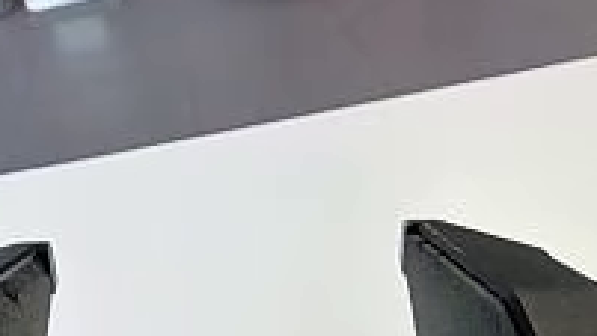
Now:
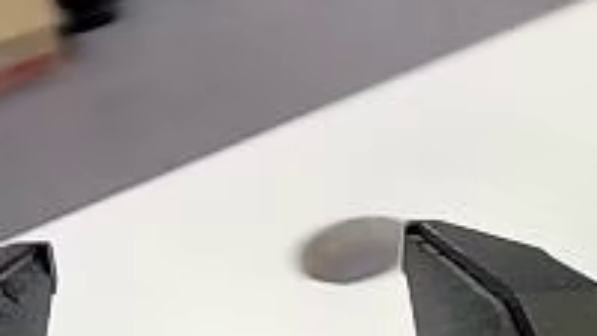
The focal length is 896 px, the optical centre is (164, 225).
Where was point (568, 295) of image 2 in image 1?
on the gripper
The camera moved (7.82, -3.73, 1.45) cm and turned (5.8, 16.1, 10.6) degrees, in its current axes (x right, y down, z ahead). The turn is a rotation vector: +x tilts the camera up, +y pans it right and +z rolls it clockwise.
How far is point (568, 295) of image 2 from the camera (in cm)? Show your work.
Match in image 1: it moves with the camera, so can't triangulate
Depth ≈ 7.2 cm
